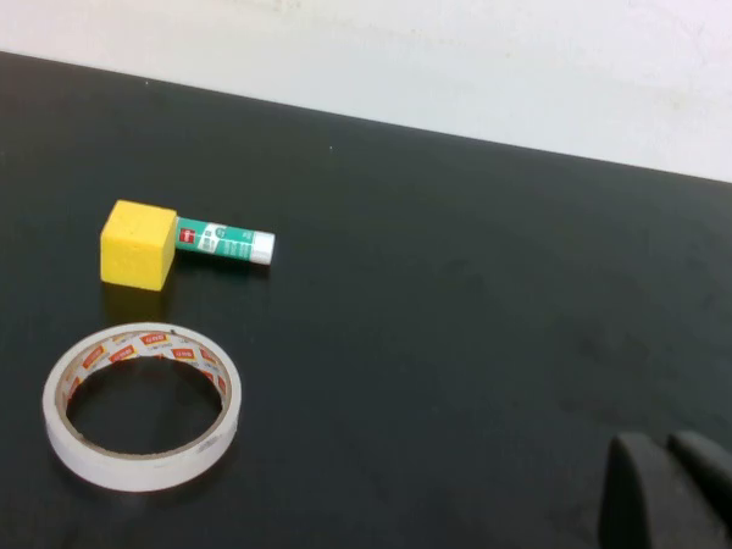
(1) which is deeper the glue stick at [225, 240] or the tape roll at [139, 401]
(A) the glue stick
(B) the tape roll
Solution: A
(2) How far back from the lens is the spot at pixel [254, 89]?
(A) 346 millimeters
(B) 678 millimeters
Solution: B
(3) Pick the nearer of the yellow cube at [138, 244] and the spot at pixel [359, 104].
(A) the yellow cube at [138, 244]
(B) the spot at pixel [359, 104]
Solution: A
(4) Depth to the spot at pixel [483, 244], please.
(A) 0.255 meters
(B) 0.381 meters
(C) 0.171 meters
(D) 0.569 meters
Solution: D
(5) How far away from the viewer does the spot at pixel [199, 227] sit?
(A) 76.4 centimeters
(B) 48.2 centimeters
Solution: B
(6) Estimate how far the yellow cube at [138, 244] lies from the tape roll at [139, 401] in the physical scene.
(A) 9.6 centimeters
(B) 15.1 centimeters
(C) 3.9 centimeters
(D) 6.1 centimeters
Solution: A
